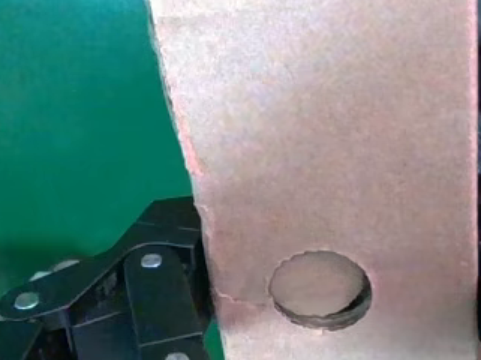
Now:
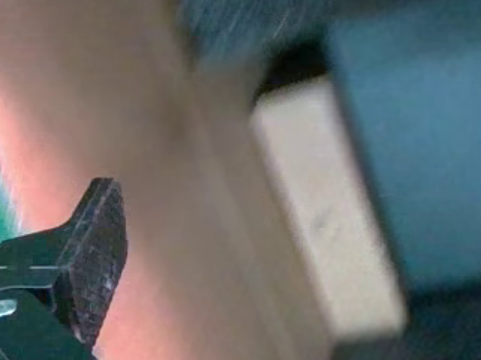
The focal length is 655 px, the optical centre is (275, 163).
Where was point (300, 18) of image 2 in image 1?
out of view
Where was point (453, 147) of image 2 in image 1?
out of view
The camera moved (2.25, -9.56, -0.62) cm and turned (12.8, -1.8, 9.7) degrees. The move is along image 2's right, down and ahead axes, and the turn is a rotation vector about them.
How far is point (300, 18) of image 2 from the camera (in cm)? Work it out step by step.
In image 1: out of view, so can't triangulate
Estimated depth ≈ 30.5 cm
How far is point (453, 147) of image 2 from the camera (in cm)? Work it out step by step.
In image 1: out of view, so can't triangulate
Estimated depth ≈ 44.8 cm
